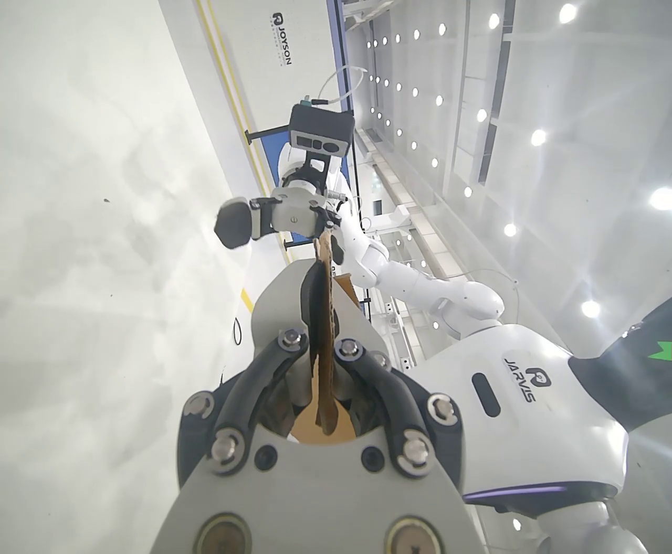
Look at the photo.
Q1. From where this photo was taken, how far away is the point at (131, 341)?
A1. 27.8 centimetres.

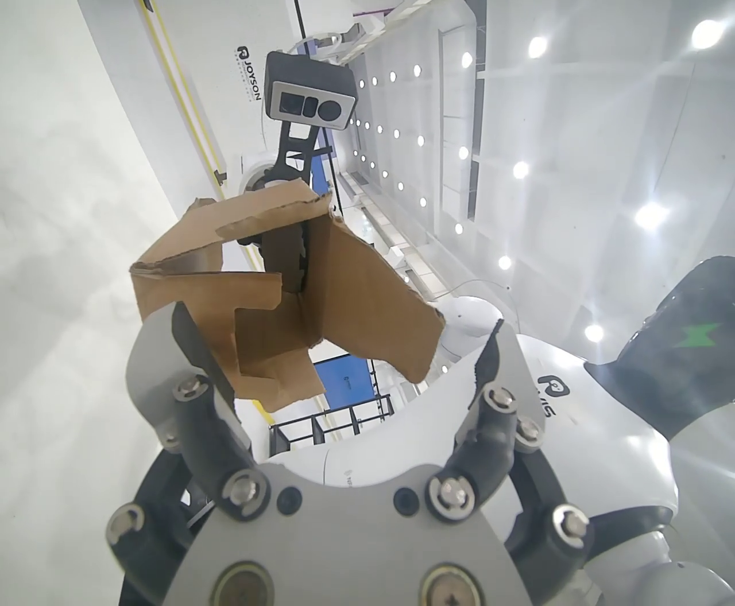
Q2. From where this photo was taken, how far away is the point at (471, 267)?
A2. 544.4 centimetres.

